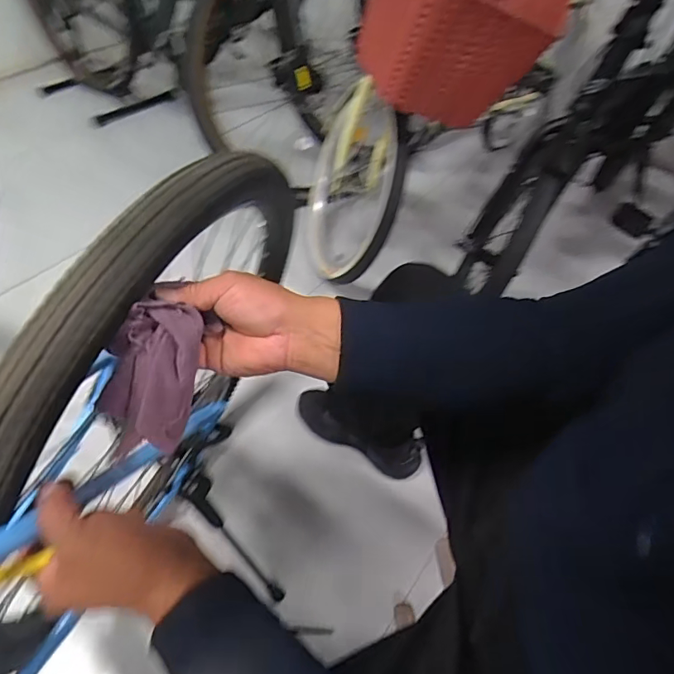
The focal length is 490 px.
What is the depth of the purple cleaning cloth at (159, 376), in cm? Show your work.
Opposite edges: (173, 302), (117, 458)
True span: about 13.1 cm
Span in the image = sqrt((173 - 117)^2 + (458 - 302)^2) = 166 px
Distance from the camera = focal length * true span / span in the image = 490 * 13.1 / 166 = 38.7 cm
